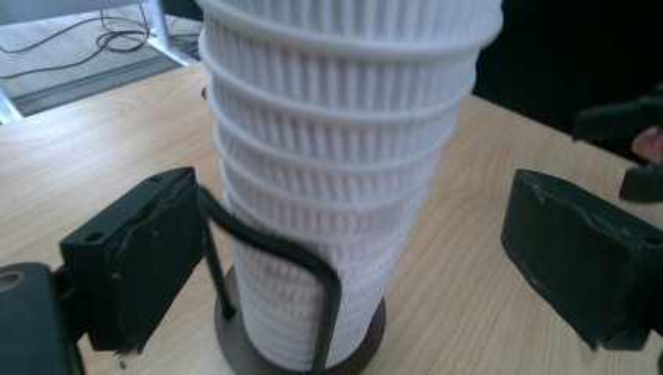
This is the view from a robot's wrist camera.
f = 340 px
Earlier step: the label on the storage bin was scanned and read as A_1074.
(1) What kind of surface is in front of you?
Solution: A light wood-grain tabletop
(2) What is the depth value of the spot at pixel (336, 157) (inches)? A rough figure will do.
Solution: 4
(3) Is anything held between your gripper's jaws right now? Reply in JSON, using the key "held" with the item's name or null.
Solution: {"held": null}
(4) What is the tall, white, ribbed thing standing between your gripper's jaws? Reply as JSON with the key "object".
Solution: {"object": "stack of white plastic cups"}
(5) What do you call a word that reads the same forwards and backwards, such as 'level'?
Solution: A word that reads the same in both directions is called a palindrome.
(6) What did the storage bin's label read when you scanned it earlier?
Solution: The storage bin's label read A_1074.
